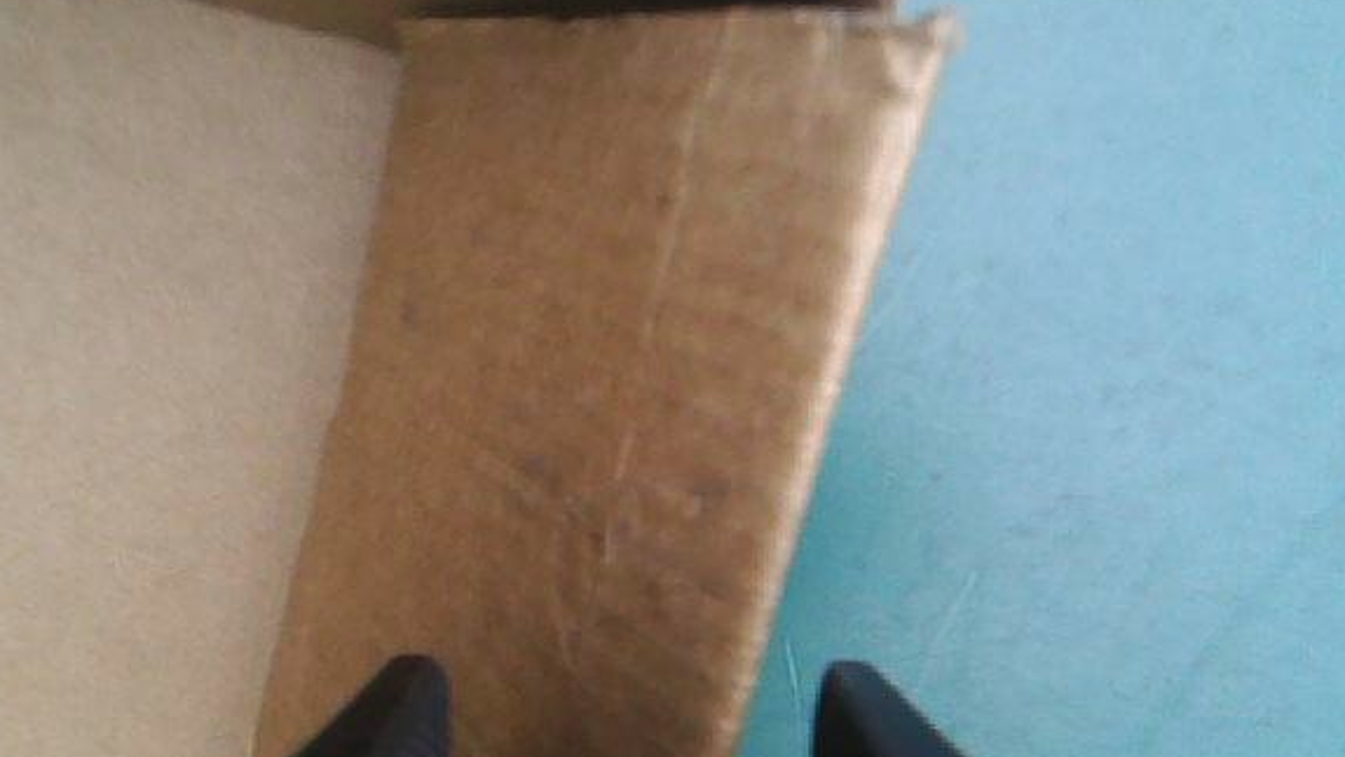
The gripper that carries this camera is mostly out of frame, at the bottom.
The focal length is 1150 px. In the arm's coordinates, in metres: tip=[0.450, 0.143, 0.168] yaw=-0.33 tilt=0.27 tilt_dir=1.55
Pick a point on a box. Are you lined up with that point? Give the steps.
Box: pixel (174, 502)
Spot straight below the gripper: (628, 742)
Gap right in the picture: about -0.090 m
Gap up in the picture: about 0.009 m
Picture right, in the arm's axes = (cos(yaw), sin(yaw)) = (cos(-0.33), sin(-0.33)) = (0.946, -0.324)
Picture up, in the arm's axes = (-sin(yaw), cos(yaw)) = (0.324, 0.946)
Move = gap right * picture right + gap up * picture up = -0.090 * (0.946, -0.324) + 0.009 * (0.324, 0.946) = (-0.082, 0.038) m
Goal = tip + move = (0.450, 0.143) + (-0.082, 0.038) = (0.368, 0.181) m
Distance to move = sqrt((-0.082)^2 + 0.038^2) = 0.090 m
Lined up (within 0.02 m)? 0.090 >= 0.02, so no
